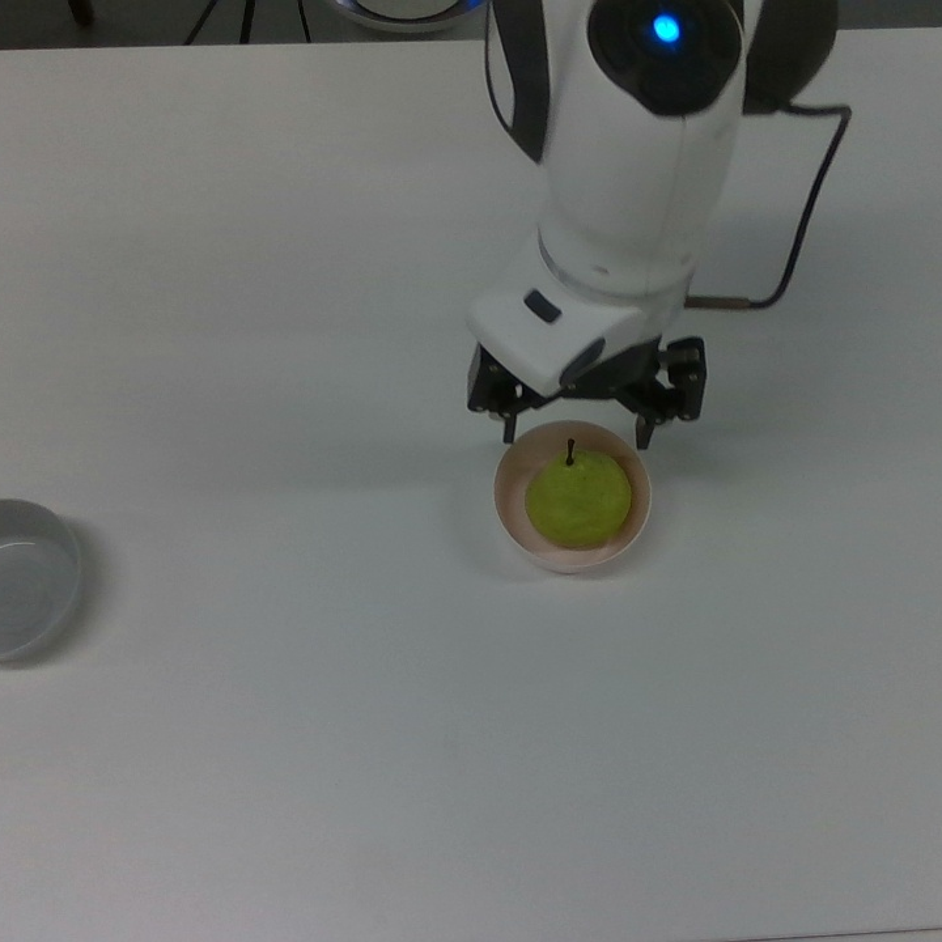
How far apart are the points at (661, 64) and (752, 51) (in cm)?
11.2
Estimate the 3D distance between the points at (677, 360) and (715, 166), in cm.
20.4
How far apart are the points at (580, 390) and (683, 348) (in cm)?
7.0
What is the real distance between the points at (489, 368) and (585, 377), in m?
0.067
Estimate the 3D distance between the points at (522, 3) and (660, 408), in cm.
28.5
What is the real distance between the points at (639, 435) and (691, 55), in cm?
33.9
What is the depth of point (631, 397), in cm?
73.5
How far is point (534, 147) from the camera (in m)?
0.589
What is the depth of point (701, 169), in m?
0.526
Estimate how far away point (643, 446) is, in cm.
80.3
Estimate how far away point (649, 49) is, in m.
0.500
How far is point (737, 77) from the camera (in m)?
0.509
